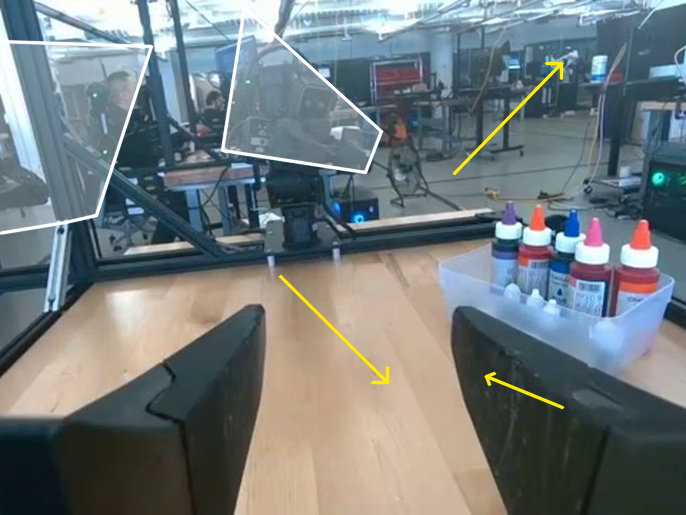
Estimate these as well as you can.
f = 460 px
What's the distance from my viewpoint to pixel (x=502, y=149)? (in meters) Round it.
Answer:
About 4.6 metres from the camera.
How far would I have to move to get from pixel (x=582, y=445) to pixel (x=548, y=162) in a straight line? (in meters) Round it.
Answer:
Best guess: 4.9 metres.
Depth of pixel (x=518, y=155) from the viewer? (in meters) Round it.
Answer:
About 4.7 metres from the camera.
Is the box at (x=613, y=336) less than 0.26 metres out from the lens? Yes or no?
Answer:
no
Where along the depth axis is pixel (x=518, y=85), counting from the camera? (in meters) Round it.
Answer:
Estimated at 4.7 metres.
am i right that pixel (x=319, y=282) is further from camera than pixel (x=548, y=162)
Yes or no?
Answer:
no
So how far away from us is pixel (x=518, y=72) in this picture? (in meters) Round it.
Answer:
The camera is 4.7 metres from pixel (x=518, y=72).
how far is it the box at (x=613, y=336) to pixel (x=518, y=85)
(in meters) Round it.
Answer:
I'd say 4.9 metres.
